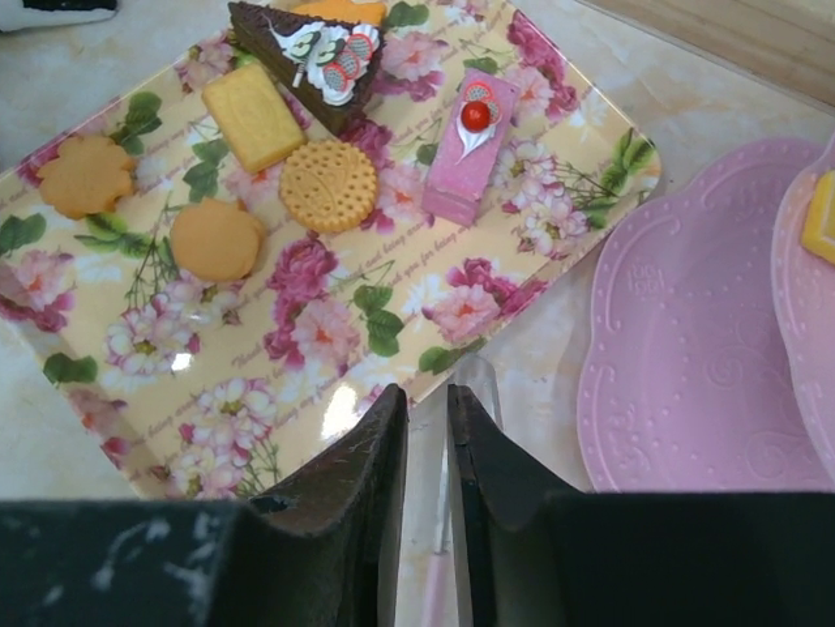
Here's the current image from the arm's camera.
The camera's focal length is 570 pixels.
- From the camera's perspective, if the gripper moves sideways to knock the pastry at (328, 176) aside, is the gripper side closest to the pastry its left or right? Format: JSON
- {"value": "left"}
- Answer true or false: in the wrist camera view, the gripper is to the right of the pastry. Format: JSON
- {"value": "true"}
